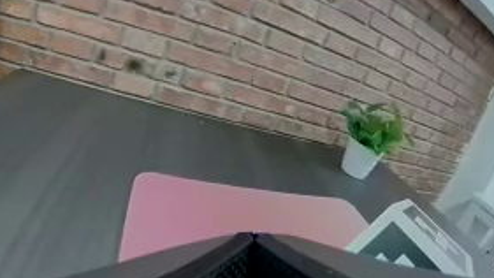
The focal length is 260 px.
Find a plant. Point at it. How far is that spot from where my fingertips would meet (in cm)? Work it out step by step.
Where the fingertips would meet: pixel (268, 230), depth: about 11.0 cm
Plant: pixel (375, 127), depth: about 69.9 cm
Forward = object depth - fingertip depth = 69.9 - 11.0 = 58.9 cm
Right of the fingertips: about 34.0 cm
Down from the fingertips: about -0.1 cm
Distance = sqrt(forward^2 + right^2 + down^2) = sqrt(58.9^2 + 34.0^2 + (-0.1)^2) = 68.0 cm
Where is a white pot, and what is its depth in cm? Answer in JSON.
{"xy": [359, 160], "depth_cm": 69.9}
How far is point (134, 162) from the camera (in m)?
0.426
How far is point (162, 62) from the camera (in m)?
0.680
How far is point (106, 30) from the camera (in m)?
0.618
